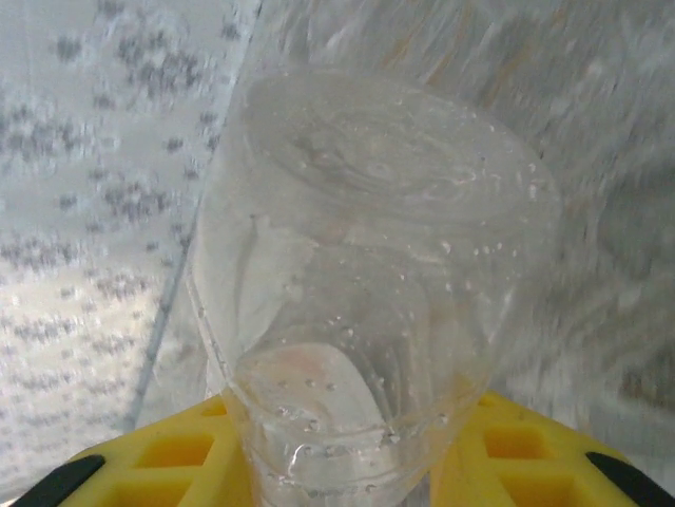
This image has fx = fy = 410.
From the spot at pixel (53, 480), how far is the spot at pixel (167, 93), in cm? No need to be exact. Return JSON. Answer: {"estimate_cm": 25}
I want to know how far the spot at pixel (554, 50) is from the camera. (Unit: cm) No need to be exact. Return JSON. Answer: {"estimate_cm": 10}
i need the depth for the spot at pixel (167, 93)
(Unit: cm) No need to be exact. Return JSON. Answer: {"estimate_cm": 26}
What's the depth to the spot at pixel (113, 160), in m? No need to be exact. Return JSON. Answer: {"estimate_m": 0.28}
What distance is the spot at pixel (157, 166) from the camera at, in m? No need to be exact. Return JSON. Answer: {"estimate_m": 0.30}
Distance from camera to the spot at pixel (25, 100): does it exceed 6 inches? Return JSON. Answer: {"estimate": true}
